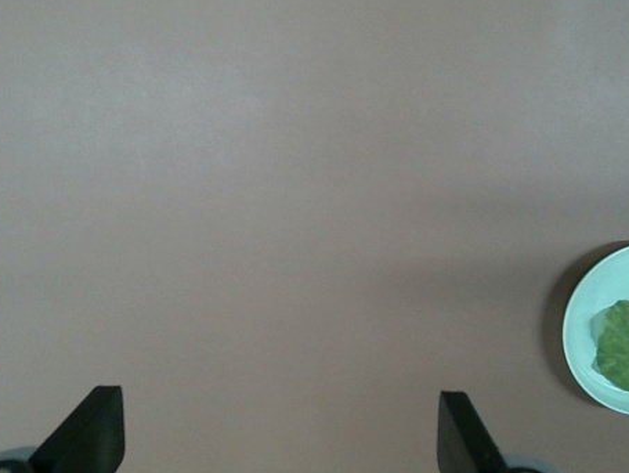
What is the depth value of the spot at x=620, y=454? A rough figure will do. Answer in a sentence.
It's about 63 centimetres away.
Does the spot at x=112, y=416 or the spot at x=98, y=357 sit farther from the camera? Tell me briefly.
The spot at x=98, y=357, by depth.
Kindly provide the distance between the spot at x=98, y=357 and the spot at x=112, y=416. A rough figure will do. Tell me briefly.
Estimated: 52 centimetres.
